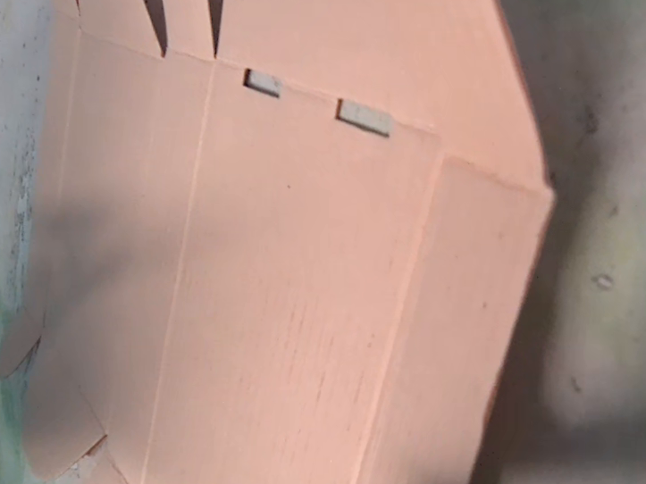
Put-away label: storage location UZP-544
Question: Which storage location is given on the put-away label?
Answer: UZP-544

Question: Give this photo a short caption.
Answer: Unfolded cardboard with creases and slots

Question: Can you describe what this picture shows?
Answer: A peach-coloured piece of cardboard with fold lines and two small slots lies on a greyish, slightly green surface, with a soft shadow on its left side.

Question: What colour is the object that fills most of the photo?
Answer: Peach or pinkish tan

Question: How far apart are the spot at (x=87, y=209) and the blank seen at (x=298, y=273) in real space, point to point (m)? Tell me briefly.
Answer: Around 0.167 m.

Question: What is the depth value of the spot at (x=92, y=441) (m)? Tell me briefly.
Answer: It's 0.267 m away.

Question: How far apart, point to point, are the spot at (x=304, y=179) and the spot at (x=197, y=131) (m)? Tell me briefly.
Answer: Around 0.063 m, point to point.

